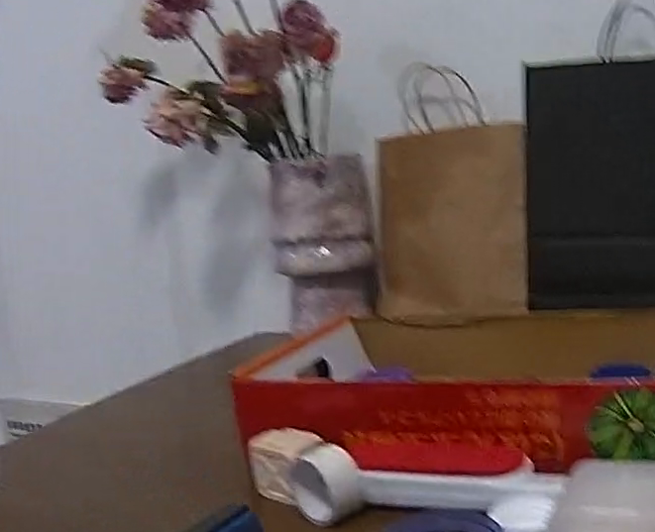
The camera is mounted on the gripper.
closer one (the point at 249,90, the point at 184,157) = point at 249,90
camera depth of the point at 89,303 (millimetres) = 1307
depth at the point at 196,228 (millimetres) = 1158
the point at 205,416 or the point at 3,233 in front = point at 205,416
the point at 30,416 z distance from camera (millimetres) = 1450
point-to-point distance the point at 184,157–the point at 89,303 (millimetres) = 349
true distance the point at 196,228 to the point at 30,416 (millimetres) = 630
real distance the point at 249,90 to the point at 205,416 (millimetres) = 372
